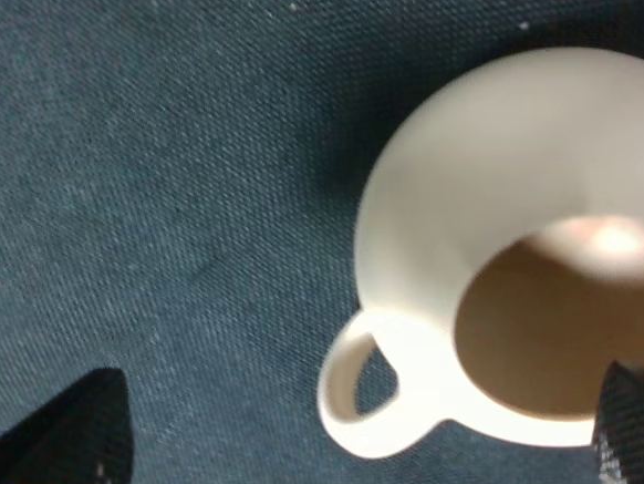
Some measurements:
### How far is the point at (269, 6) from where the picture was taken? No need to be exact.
155mm

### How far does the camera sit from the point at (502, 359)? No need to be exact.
145mm

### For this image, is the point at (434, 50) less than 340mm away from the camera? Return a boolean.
true

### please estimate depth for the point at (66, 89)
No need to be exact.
162mm

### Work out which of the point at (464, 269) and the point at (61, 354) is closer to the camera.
the point at (464, 269)

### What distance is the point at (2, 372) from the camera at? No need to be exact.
208mm

